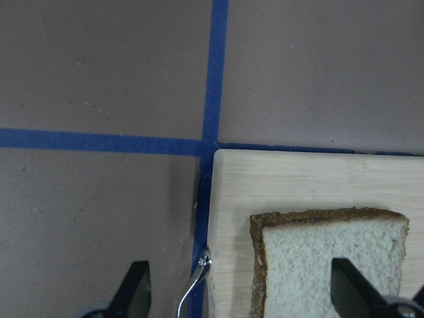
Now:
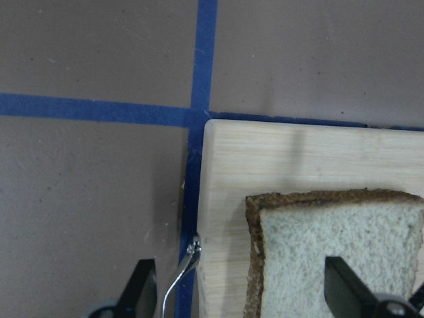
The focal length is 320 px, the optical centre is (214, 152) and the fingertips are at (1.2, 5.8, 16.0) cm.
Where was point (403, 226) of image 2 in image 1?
[388, 241]
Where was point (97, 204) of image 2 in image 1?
[122, 222]
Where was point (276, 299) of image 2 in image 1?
[277, 305]
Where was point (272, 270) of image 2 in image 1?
[274, 279]
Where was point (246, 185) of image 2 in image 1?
[250, 206]
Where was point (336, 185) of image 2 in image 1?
[328, 205]
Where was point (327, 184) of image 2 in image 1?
[320, 204]
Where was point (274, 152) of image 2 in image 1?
[274, 177]
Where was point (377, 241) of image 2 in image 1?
[365, 253]
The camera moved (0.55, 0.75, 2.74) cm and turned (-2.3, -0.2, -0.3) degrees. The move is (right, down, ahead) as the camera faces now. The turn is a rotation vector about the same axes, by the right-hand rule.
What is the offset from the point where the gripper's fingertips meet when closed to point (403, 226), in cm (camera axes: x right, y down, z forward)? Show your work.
Same point in image 1: (388, 241)
Lens distortion: small
Corrected for the turn = (388, 241) rotated by (2.3, 0.2, 0.3) degrees = (387, 228)
Disparity in x = 387 - 403 = -16 px
Pixels from centre = 387 - 214 = 173 px
Depth = (focal length * move right - pixels from centre * move ahead) / disparity = (320 * 0.55 - 173 * 2.74) / (-16) = (176 - 474.02) / (-16) = -298.02 / (-16) = 18.6 cm
Right of the camera = (x - centre x) * depth / focal length = (403 - 214) * 18.6 / 320 = 11.0 cm
Down from the camera = (y - centre y) * depth / focal length = (226 - 152) * 18.6 / 320 = 4.3 cm
Offset = (right, down, depth) - fingertips = (11.0, 4.3, 18.6) - (1.2, 5.8, 16.0) = (9.8, -1.5, 2.6) cm
Between the fingers? no
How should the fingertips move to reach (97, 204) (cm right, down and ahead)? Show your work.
Same point in image 1: (122, 222)
Lens distortion: small
Corrected for the turn = (122, 222) rotated by (2.3, 0.2, 0.3) degrees = (124, 208)
Disparity in x = 124 - 97 = 27 px
Pixels from centre = 124 - 214 = -90 px
Depth = (focal length * move right - pixels from centre * move ahead) / disparity = (320 * 0.55 - (-90) * 2.74) / 27 = (176 - (-246.6)) / 27 = 422.6 / 27 = 15.7 cm
Right of the camera = (x - centre x) * depth / focal length = (97 - 214) * 15.7 / 320 = -5.7 cm
Down from the camera = (y - centre y) * depth / focal length = (204 - 152) * 15.7 / 320 = 2.6 cm
Offset = (right, down, depth) - fingertips = (-5.7, 2.6, 15.7) - (1.2, 5.8, 16.0) = (-6.9, -3.2, -0.3) cm
Between the fingers? no
